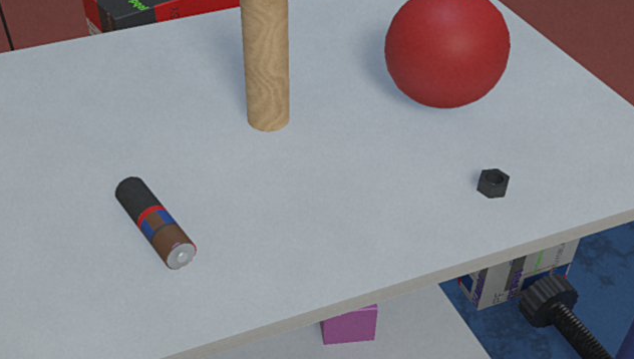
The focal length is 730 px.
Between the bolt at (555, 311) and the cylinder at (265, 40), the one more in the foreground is the cylinder.
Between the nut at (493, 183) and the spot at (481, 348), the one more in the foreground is the nut at (493, 183).
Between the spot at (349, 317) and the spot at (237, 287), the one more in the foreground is the spot at (237, 287).
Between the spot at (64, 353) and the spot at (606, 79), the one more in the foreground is the spot at (64, 353).
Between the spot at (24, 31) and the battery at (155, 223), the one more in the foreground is the battery at (155, 223).
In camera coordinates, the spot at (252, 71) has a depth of 35 cm.
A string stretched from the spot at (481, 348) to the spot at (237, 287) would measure 38 cm.
